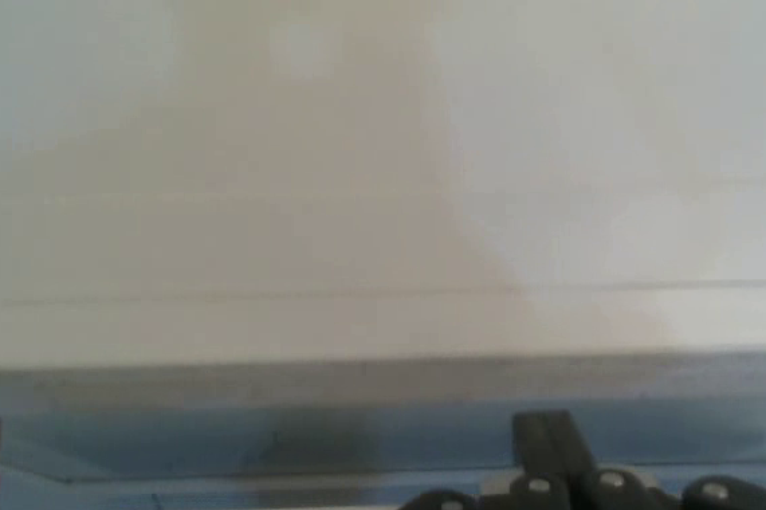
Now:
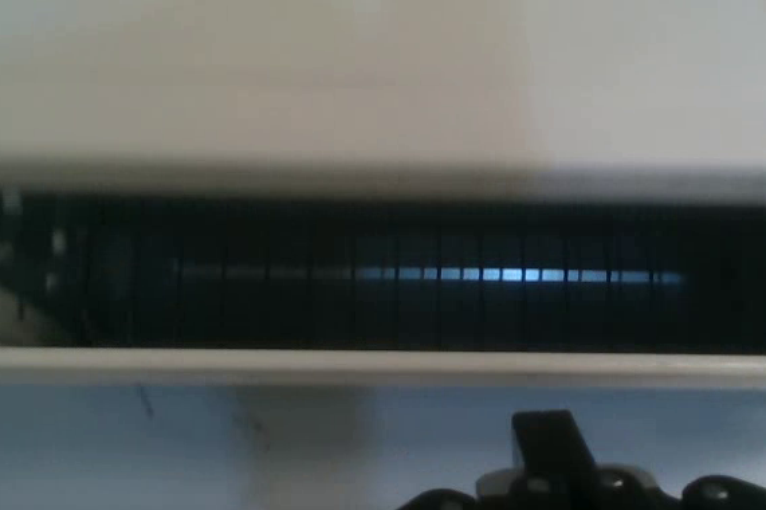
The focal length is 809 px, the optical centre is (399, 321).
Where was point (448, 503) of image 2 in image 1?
on the gripper
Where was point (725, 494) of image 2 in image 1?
on the gripper
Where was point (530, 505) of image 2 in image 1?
on the gripper
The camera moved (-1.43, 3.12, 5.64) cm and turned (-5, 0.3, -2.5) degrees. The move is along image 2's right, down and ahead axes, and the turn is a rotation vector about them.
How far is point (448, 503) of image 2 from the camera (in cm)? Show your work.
Same point in image 1: it moves with the camera, so can't triangulate
Estimated depth ≈ 13.2 cm
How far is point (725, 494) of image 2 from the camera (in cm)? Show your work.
Same point in image 1: it moves with the camera, so can't triangulate
Estimated depth ≈ 13.5 cm
